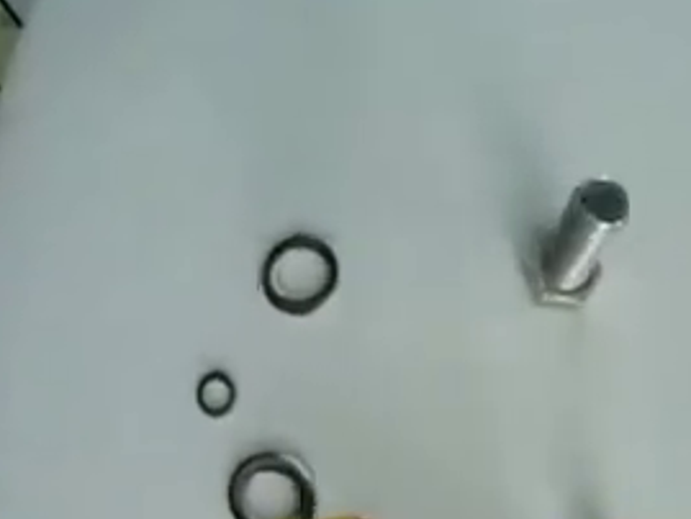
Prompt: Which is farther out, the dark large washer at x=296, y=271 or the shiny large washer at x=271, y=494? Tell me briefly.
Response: The farther one is the dark large washer.

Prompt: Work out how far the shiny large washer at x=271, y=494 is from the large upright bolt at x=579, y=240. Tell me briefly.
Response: approx 6in

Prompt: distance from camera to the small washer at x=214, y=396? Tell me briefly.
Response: It's roughly 8in from the lens.

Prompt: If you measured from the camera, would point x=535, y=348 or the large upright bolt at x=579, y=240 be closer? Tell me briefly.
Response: The large upright bolt at x=579, y=240.

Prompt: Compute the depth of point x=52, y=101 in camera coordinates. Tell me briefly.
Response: That's 11in.

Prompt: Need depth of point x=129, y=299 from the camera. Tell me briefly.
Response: It's 9in away.

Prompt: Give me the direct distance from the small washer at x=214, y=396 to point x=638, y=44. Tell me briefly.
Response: roughly 11in

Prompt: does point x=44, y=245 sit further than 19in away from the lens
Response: no

